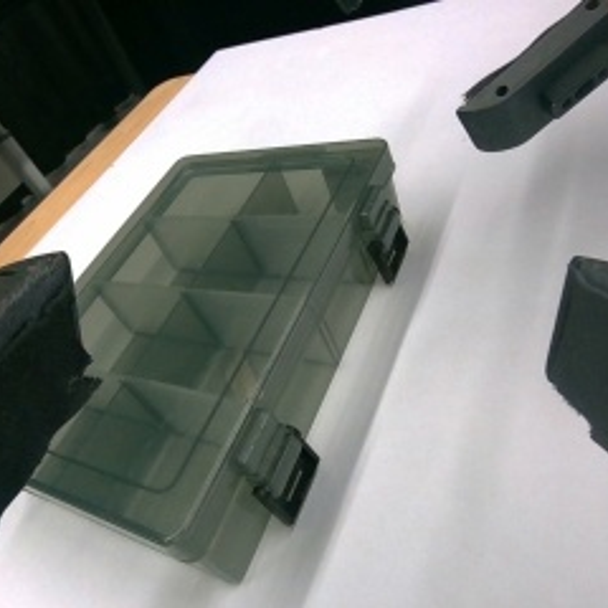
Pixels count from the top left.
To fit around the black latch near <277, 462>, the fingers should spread 2.5 cm.
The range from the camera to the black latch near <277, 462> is 18.3 cm.
